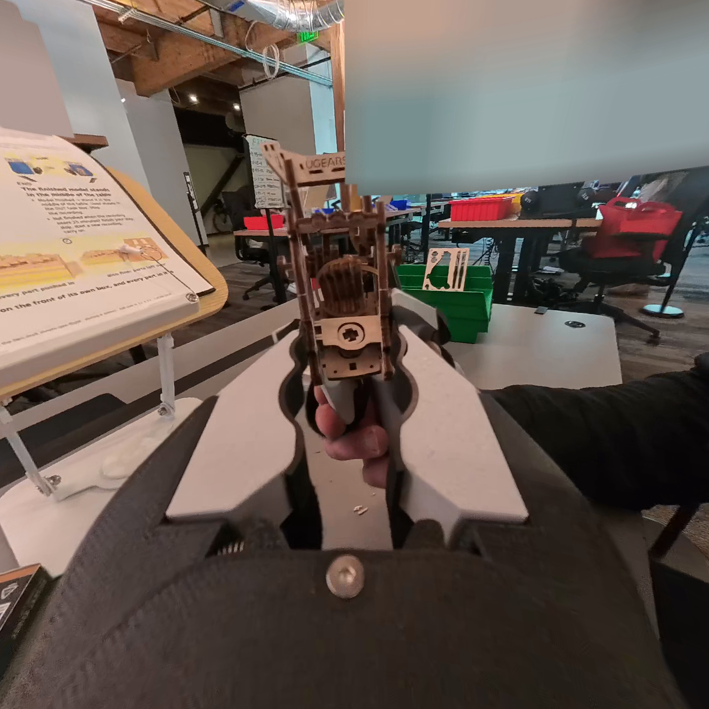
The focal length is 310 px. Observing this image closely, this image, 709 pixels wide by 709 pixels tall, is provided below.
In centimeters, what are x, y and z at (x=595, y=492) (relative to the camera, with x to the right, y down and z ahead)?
(20.8, 12.1, 27.2)

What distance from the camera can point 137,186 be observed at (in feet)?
1.294

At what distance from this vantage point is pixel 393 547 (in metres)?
0.259

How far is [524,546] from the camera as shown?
0.186ft

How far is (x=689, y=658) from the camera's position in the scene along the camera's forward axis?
0.191 m

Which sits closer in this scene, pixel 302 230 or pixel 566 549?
pixel 566 549

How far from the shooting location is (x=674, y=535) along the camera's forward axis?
0.802m

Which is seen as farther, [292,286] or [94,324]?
[292,286]

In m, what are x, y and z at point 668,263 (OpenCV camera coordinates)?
(1.706, -0.492, 1.751)

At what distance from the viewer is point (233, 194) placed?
301.2 centimetres

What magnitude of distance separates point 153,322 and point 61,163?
22.6 cm

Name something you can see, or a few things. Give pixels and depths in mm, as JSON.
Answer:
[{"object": "tan laser-cut wooden gear model", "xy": [338, 295], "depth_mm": 142}]

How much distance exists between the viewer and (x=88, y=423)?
1.426 ft

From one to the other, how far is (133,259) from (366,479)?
13.32 inches

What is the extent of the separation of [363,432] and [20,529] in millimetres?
357

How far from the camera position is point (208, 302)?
370mm

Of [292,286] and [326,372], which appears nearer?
[326,372]

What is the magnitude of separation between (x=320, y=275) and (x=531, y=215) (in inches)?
76.94
